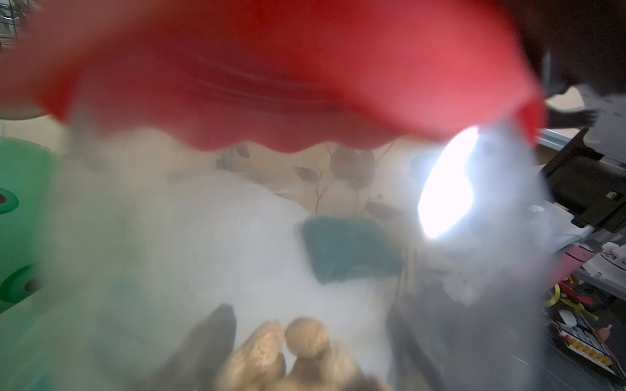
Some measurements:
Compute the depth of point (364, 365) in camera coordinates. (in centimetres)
7.4 cm

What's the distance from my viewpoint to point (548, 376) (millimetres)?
474 mm

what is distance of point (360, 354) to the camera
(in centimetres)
24.2 cm

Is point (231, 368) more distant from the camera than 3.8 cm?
yes

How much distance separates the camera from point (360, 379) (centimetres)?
7.9 cm

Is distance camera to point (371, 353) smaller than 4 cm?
no

